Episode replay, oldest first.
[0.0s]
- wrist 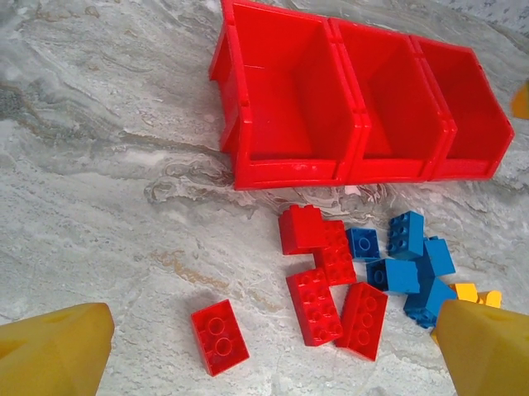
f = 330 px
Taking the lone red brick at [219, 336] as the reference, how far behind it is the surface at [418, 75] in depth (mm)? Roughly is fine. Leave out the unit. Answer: 129
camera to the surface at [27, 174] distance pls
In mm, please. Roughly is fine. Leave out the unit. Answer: 261
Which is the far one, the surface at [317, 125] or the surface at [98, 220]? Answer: surface at [317, 125]
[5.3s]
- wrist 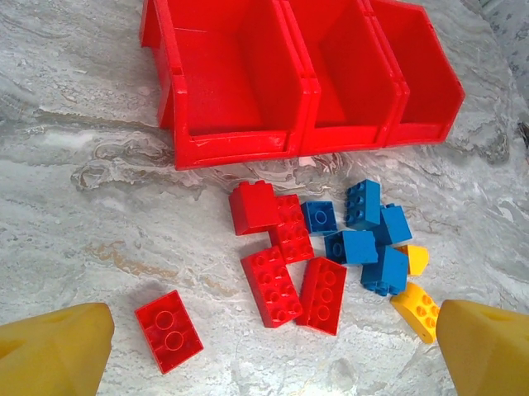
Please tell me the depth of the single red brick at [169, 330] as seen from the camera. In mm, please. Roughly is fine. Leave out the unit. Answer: 231
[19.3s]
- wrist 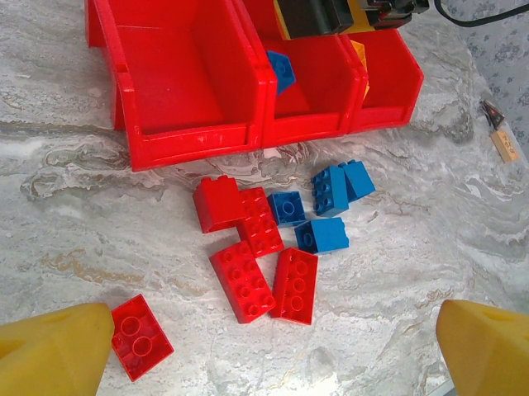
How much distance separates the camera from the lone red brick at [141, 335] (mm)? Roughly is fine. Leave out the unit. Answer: 225
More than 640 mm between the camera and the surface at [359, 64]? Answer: nope
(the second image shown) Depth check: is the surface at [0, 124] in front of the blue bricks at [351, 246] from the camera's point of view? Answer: yep
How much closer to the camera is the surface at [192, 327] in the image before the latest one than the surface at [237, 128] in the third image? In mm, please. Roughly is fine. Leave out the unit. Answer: 59
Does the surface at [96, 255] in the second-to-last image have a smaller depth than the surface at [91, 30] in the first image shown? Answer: yep
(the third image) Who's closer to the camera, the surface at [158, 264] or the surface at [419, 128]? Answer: surface at [158, 264]
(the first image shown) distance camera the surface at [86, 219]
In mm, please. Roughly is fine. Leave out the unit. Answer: 264
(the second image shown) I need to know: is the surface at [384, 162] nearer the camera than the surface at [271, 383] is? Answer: nope
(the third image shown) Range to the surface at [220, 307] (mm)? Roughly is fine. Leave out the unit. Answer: 276
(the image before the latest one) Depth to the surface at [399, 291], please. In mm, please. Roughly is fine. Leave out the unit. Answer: 323
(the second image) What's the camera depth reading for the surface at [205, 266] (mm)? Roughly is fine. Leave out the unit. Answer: 277
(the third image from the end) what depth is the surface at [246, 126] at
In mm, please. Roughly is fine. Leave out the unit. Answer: 267
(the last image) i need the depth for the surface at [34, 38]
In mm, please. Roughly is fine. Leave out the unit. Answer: 285
